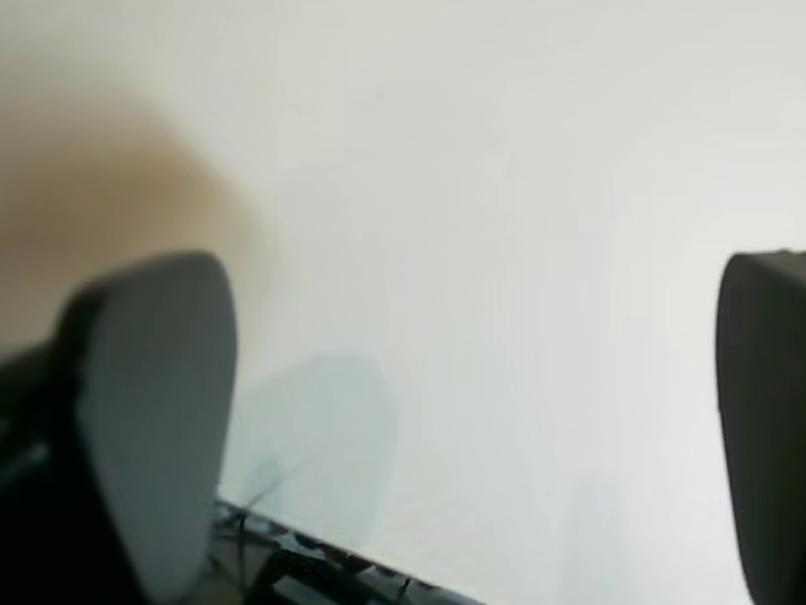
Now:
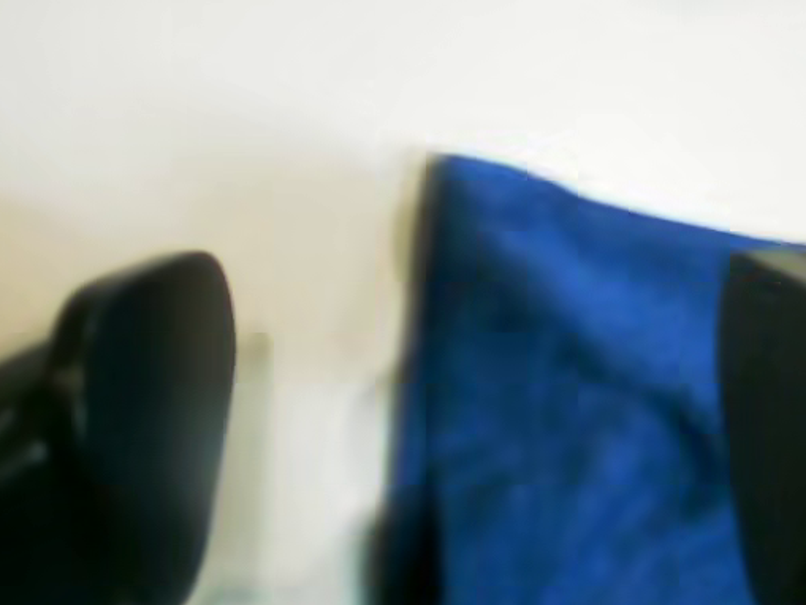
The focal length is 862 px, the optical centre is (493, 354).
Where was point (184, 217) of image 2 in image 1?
out of view
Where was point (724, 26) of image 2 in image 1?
out of view
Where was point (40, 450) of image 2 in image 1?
on the gripper
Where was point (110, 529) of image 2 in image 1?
on the gripper
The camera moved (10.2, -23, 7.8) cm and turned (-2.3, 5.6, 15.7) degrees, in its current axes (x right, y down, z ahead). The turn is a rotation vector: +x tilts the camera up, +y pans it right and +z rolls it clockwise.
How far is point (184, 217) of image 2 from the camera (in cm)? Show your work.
In image 1: out of view, so can't triangulate
Depth by eye ≈ 14.4 cm
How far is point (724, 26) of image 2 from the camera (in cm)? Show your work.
In image 1: out of view, so can't triangulate
Depth by eye ≈ 16.6 cm
